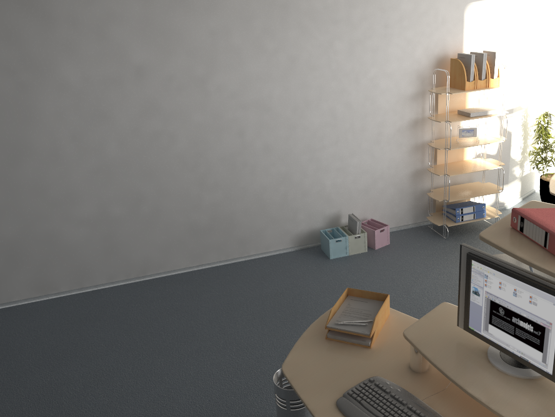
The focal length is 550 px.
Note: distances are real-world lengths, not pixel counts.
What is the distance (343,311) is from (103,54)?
2858 millimetres

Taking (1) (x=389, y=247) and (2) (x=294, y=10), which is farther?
(1) (x=389, y=247)

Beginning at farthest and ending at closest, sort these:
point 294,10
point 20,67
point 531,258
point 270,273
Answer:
point 270,273 > point 294,10 > point 20,67 > point 531,258

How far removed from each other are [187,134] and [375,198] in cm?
191

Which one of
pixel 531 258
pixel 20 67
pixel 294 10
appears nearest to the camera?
pixel 531 258

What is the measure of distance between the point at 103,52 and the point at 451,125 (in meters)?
3.22

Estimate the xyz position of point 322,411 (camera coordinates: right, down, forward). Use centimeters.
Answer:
(18, 80, 219)

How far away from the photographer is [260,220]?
5.12m

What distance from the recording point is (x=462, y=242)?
202 inches

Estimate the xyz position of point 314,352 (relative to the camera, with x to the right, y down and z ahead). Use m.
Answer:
(0.17, 0.66, 2.56)

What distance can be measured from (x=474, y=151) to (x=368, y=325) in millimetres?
3469

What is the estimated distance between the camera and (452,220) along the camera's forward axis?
209 inches

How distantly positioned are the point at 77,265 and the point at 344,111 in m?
2.70

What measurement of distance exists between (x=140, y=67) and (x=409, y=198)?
9.18ft

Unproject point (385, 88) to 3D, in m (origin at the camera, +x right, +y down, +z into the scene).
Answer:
(0.98, -1.09, 5.02)

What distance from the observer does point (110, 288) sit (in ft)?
16.0

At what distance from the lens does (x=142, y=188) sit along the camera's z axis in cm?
473

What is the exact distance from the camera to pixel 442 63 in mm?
5088

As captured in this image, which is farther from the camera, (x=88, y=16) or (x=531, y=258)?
(x=88, y=16)

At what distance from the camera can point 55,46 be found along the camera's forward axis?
4.20m

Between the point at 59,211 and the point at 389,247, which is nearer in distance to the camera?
the point at 59,211

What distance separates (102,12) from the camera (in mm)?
4213

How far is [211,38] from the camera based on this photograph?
448 cm
